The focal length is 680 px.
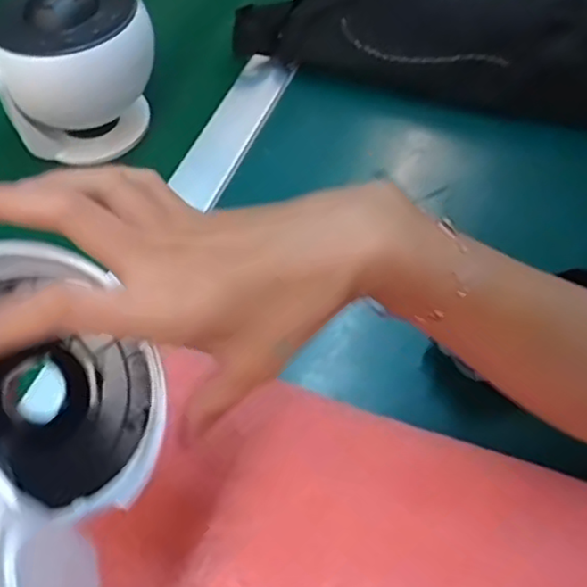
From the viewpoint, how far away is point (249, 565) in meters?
0.336

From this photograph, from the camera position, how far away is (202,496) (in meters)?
0.351

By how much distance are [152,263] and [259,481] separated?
0.163 metres

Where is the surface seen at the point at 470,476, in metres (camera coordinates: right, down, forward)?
(0.090, 0.095, 0.365)

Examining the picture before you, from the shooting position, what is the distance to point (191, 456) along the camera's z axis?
36.1 centimetres

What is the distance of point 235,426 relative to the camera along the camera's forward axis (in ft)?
1.227

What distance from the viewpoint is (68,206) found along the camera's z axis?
24.4 cm

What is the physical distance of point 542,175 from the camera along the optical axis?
0.530 meters

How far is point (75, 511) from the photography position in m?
0.274

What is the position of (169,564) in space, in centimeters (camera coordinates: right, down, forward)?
(-6.1, 13.2, 33.2)

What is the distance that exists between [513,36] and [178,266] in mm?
377

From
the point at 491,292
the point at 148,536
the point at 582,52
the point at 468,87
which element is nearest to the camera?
the point at 491,292

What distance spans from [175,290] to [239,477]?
0.513 ft

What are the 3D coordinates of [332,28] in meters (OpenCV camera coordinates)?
(0.032, -0.230, 0.578)

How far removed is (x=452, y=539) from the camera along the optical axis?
0.352 m

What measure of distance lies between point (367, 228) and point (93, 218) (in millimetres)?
102

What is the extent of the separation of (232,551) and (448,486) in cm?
11.6

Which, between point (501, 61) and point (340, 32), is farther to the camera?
point (340, 32)

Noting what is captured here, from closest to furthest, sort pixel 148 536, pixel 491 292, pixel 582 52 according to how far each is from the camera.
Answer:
pixel 491 292 → pixel 148 536 → pixel 582 52

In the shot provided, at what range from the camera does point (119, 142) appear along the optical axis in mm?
533

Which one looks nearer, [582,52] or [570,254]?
[582,52]

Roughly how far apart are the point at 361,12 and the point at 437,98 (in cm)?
10.3

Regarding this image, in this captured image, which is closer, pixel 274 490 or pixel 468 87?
pixel 274 490
